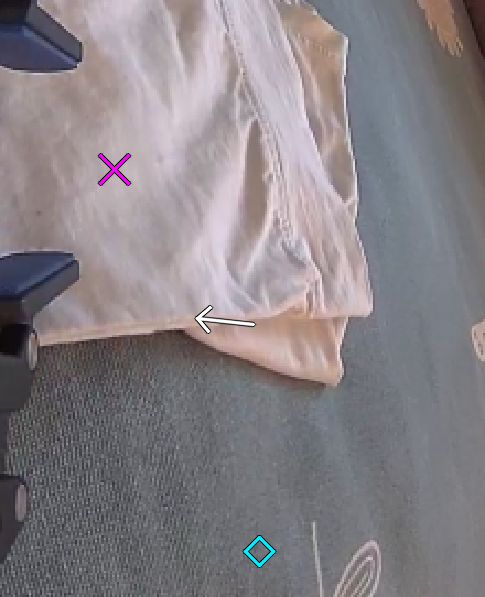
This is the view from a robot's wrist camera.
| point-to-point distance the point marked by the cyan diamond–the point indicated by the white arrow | 9.2 cm. |
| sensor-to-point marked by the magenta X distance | 20.3 cm. |
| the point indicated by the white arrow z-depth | 20.6 cm. |
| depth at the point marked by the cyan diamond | 23.5 cm. |
